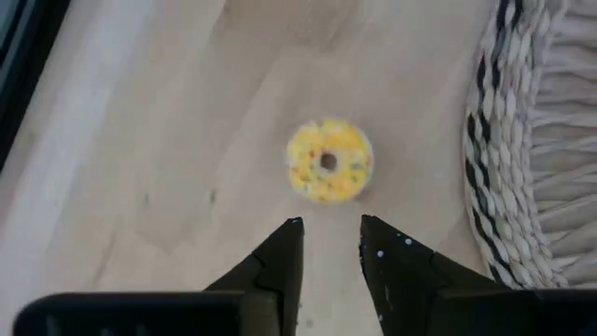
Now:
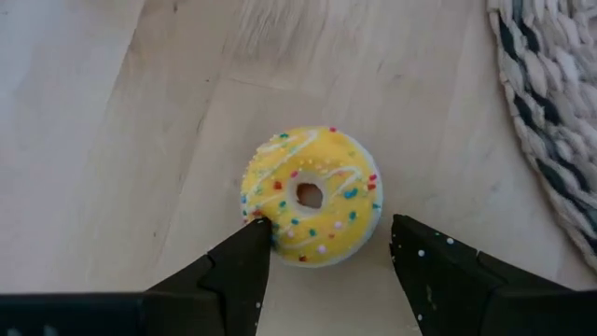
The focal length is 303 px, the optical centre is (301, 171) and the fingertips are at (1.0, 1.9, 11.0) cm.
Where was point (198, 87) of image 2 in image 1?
[264, 54]
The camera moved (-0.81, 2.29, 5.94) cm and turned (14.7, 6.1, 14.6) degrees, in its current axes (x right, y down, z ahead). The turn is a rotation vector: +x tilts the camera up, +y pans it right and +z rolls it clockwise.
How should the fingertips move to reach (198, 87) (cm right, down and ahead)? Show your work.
Match in image 1: (264, 54)
Lens distortion: small
Corrected for the turn = (264, 54) rotated by (-14.7, -6.1, -14.6) degrees = (216, 151)
Parallax in y = 151 - 87 = 64 px
Pixels from centre = 151 - 171 = -20 px
Depth = (focal length * move down - pixels from centre * move ahead) / parallax = (303 * 2.29 - (-20) * 5.94) / 64 = (693.87 - (-118.8)) / 64 = 812.67 / 64 = 12.7 cm
Right of the camera = (x - centre x) * depth / focal length = (198 - 301) * 12.7 / 303 = -4.3 cm
Down from the camera = (y - centre y) * depth / focal length = (87 - 171) * 12.7 / 303 = -3.5 cm
Offset = (right, down, depth) - fingertips = (-4.3, -3.5, 12.7) - (1.0, 1.9, 11.0) = (-5.3, -5.4, 1.7) cm
Between the fingers? no
